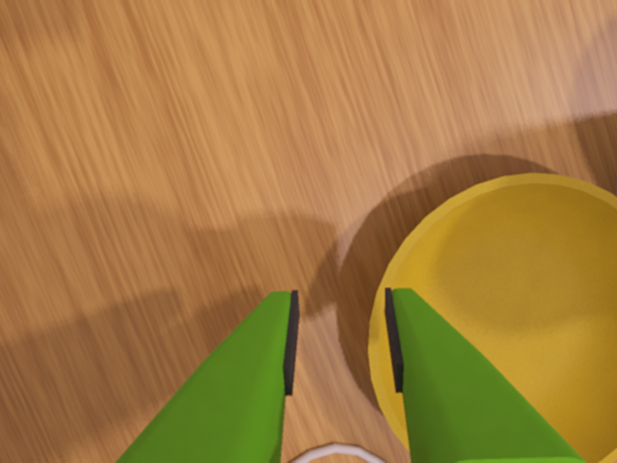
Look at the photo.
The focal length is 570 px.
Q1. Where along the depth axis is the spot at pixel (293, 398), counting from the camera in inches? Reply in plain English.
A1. Close to 7.6 in.

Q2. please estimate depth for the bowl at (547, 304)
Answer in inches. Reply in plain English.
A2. Its depth is about 7.5 in.

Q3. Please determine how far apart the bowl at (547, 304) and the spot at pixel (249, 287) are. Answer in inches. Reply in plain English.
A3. About 4.0 in, straight-line.

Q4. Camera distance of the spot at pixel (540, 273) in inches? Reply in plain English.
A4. Maybe 7.5 in.

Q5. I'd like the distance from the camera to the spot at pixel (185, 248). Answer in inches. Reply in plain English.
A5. I'd say 7.3 in.

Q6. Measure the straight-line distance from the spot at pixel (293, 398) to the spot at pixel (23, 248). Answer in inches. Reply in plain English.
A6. Best guess: 3.9 in.

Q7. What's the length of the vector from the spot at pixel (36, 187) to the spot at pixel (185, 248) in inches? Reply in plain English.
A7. It's about 1.9 in.

